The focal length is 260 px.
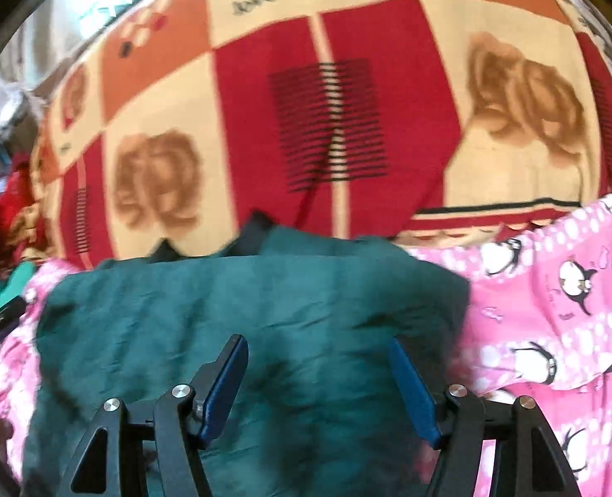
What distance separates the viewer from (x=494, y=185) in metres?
0.208

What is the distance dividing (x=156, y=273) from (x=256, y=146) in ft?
0.534

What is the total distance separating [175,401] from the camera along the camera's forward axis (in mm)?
61

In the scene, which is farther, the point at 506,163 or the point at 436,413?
the point at 506,163

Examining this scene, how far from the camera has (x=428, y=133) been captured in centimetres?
21.6

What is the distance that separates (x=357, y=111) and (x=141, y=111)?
0.298 meters

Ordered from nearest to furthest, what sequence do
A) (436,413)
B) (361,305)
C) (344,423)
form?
(436,413) < (344,423) < (361,305)

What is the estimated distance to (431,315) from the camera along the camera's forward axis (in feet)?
0.450

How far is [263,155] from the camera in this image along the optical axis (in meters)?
0.258

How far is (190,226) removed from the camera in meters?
0.298

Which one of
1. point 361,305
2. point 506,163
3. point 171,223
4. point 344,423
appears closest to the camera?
point 344,423

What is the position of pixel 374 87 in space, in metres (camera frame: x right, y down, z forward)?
(0.067, -0.166, 0.218)

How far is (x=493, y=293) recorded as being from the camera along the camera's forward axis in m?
0.190

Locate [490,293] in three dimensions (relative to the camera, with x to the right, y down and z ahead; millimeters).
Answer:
(171, 38, 192)

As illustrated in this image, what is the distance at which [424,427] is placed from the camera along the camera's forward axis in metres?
0.060

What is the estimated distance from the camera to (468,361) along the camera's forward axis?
15.3cm

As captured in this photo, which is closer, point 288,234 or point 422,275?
point 422,275

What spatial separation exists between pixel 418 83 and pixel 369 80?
51 mm

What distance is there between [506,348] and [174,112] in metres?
0.435

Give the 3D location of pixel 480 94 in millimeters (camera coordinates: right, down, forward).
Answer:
(185, -175, 194)

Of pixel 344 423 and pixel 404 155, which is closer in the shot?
pixel 344 423

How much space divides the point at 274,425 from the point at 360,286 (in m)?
0.094

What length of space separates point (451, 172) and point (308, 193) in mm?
147
